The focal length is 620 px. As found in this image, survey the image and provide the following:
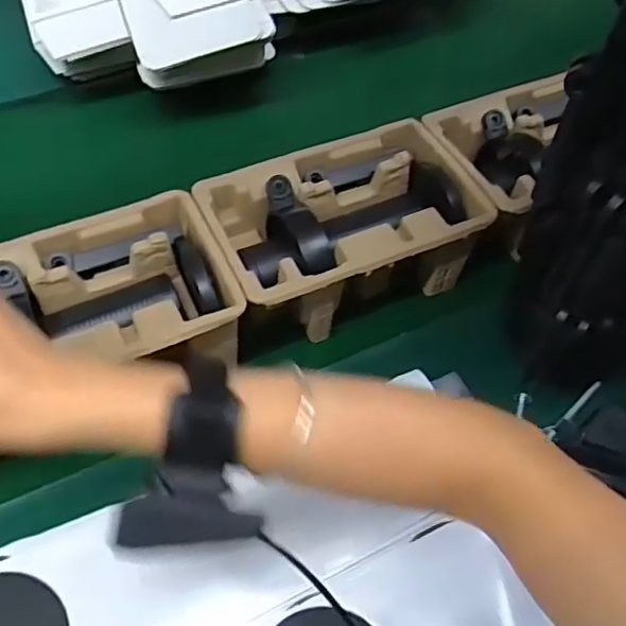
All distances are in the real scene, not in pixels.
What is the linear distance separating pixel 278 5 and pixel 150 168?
11.25 inches

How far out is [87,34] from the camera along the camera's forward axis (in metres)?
0.738

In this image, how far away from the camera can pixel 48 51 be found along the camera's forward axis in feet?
2.422

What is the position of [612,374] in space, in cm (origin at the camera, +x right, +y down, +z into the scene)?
(25.0, 5.1, 51.6)

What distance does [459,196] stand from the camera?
534mm

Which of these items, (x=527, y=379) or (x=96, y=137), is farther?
(x=96, y=137)

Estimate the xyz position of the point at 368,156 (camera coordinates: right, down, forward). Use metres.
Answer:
(0.052, -0.145, 0.573)

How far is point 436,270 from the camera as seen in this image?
0.564 m

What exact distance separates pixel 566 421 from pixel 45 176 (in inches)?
32.02

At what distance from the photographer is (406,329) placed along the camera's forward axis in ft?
1.896

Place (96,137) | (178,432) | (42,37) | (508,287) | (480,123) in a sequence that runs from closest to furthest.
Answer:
(178,432) < (508,287) < (480,123) < (42,37) < (96,137)

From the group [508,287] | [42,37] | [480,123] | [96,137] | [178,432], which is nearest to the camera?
[178,432]

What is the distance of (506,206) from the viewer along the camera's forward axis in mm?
515

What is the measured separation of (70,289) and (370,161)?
0.286 metres

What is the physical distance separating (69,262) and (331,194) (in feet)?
0.742

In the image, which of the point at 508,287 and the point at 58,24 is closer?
the point at 508,287

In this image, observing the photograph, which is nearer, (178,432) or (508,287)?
(178,432)

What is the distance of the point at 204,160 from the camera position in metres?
0.863

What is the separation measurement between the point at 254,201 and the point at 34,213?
0.613m

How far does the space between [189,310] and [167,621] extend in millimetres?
232

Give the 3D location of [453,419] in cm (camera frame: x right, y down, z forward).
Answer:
(6.9, 5.3, 30.4)

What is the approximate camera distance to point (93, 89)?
0.783m

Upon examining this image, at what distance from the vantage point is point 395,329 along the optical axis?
581 mm
